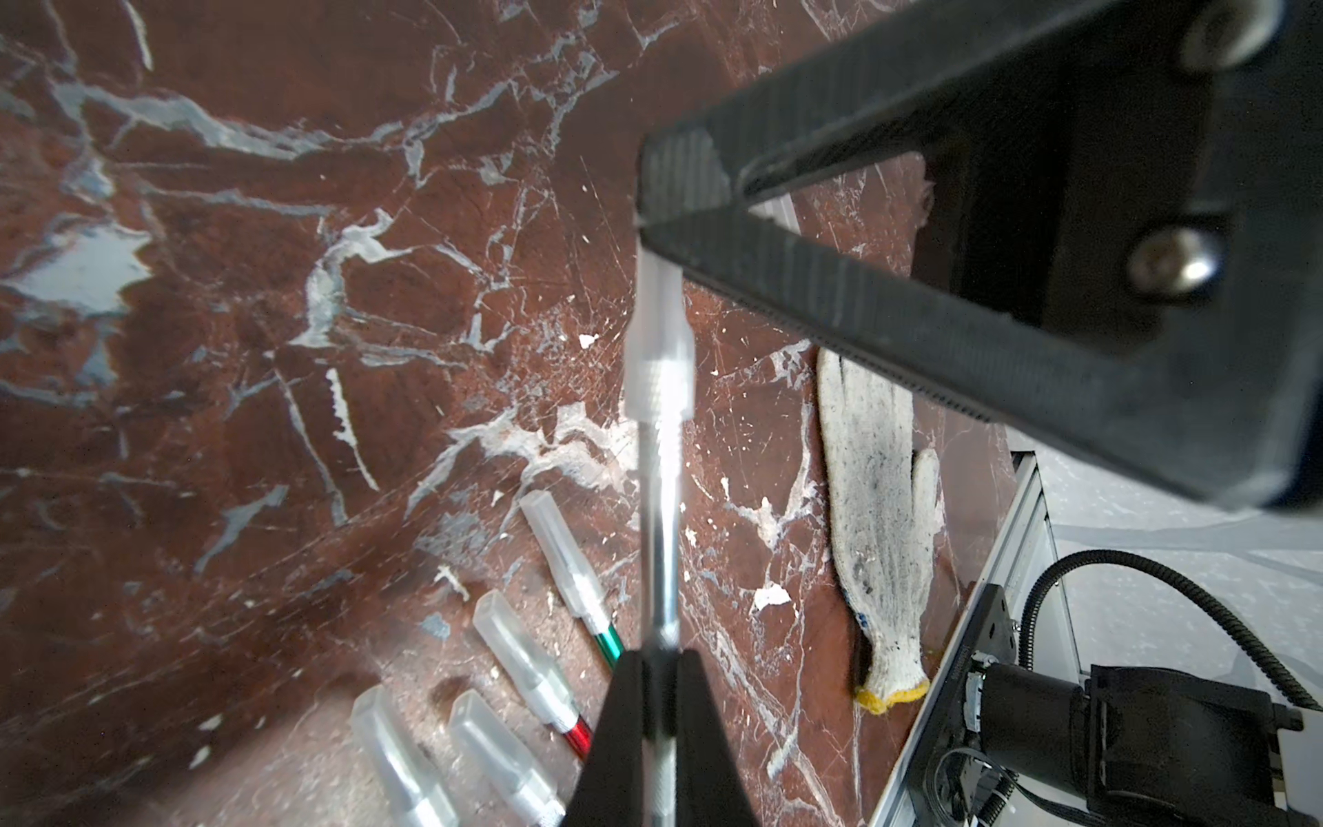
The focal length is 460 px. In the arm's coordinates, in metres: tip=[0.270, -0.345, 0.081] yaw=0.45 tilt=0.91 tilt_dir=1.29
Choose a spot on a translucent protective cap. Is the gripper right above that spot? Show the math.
Translucent protective cap: pixel (406, 773)
Where the gripper would land: (523, 612)
Error right in the image ≈ -0.031 m
Error up in the image ≈ -0.030 m
Image right, in the arm's axes = (cos(yaw), sin(yaw)) = (cos(0.45), sin(0.45)) = (0.900, 0.435)
Image up, in the arm's axes = (-sin(yaw), cos(yaw)) = (-0.435, 0.900)
Move = error right × image right + error up × image up = -0.031 × (0.900, 0.435) + (-0.030) × (-0.435, 0.900) = (-0.015, -0.040) m
New position = tip + move = (0.270, -0.345) + (-0.015, -0.040) = (0.255, -0.385) m
Length of the move = √((-0.015)² + (-0.040)²) = 0.043 m
Lined up (within 0.02 m)? 0.043 ≥ 0.02, so no
